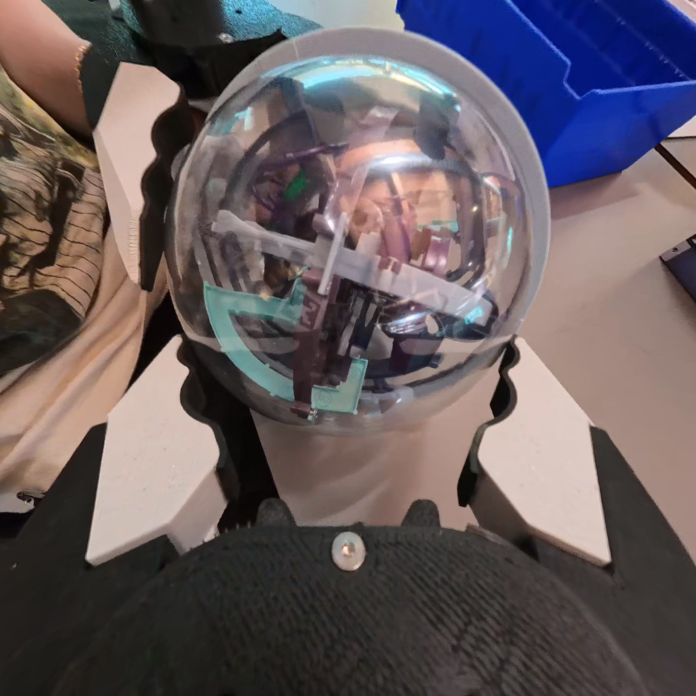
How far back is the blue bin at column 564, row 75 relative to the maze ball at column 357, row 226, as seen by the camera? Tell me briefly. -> 14.0 centimeters behind.
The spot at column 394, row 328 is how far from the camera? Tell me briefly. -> Estimated at 9.0 centimeters.
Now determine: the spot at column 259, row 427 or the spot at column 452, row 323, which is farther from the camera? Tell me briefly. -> The spot at column 259, row 427, I'd say.
